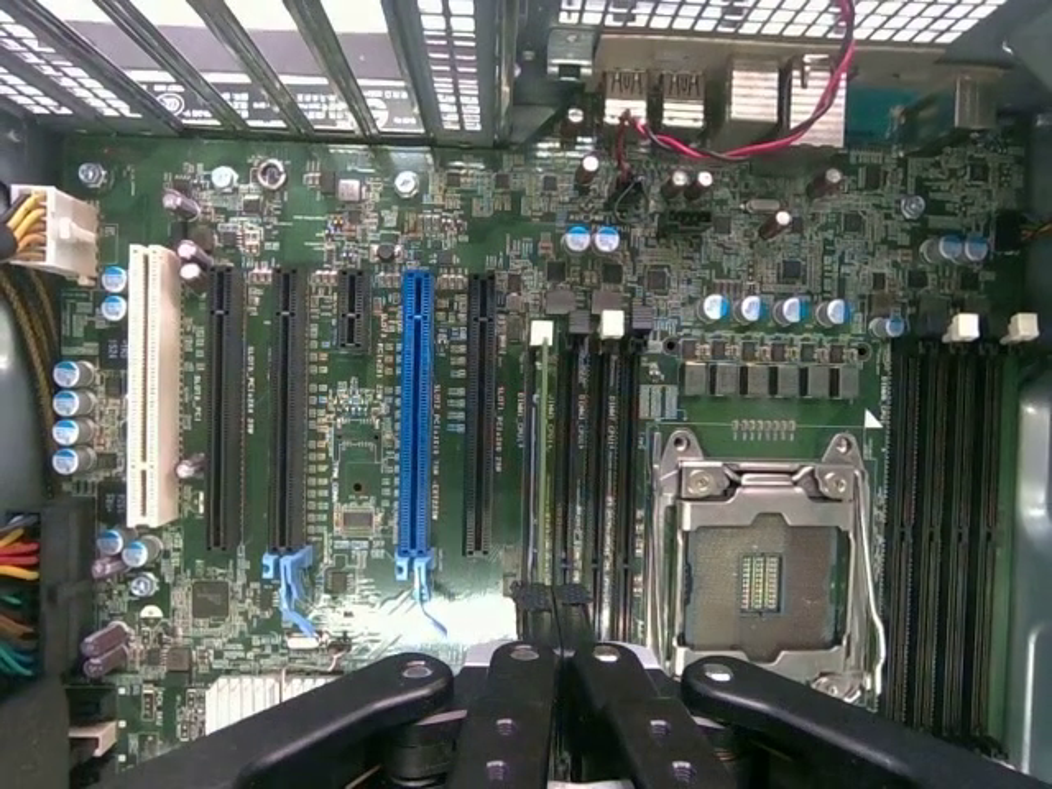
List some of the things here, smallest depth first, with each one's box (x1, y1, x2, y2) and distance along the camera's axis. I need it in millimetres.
white power connector: [12, 184, 99, 286]; 192 mm
white expansion slot: [127, 245, 181, 528]; 193 mm
green motherboard: [62, 136, 1022, 764]; 195 mm
black memory slot: [337, 270, 371, 353]; 202 mm
black memory slot: [202, 266, 247, 551]; 202 mm
black memory slot: [464, 273, 498, 557]; 203 mm
blue expansion slot: [396, 271, 434, 597]; 206 mm
black memory slot: [270, 270, 307, 551]; 206 mm
black memory slot: [551, 335, 584, 585]; 213 mm
black memory slot: [519, 347, 541, 582]; 214 mm
black memory slot: [611, 337, 641, 641]; 215 mm
black memory slot: [883, 342, 1006, 741]; 220 mm

